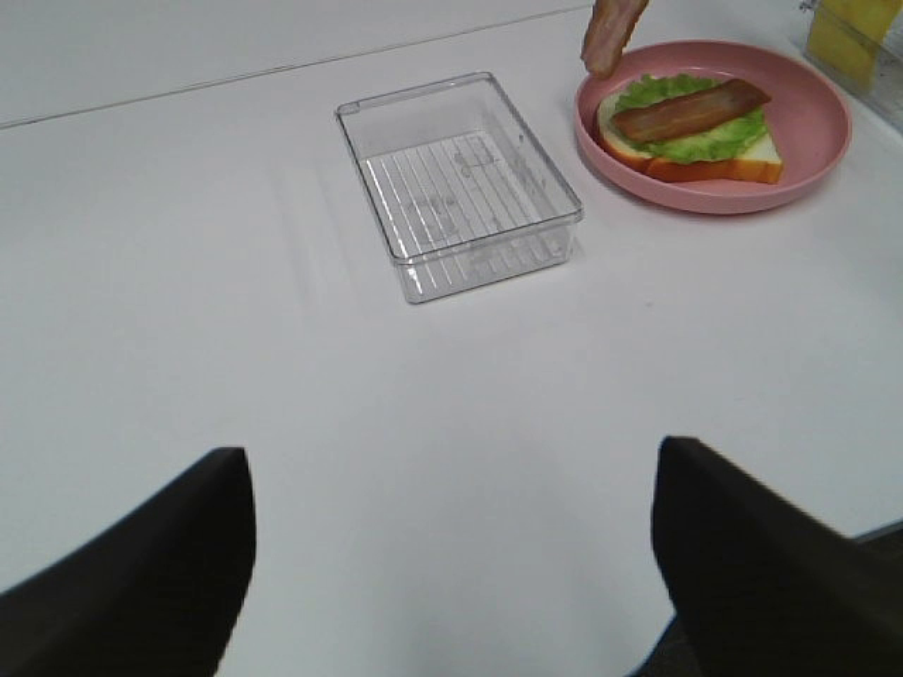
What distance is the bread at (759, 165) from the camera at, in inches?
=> 20.6 in
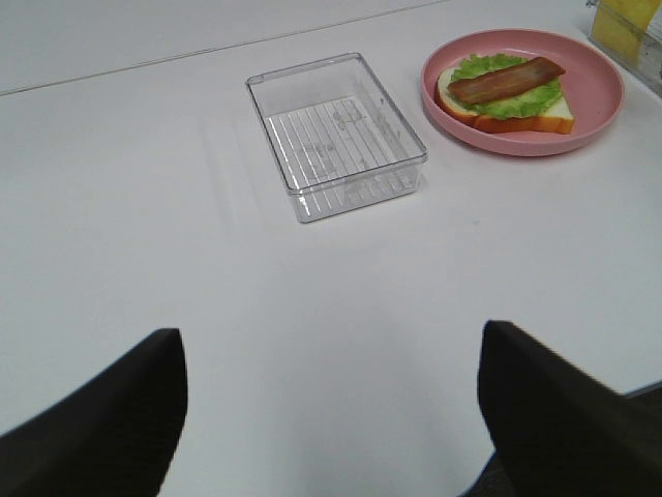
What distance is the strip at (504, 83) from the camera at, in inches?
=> 21.5 in
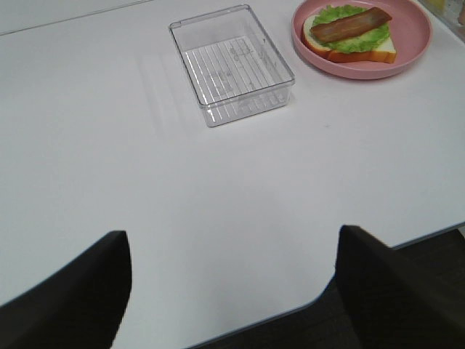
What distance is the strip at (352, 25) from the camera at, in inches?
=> 21.6 in
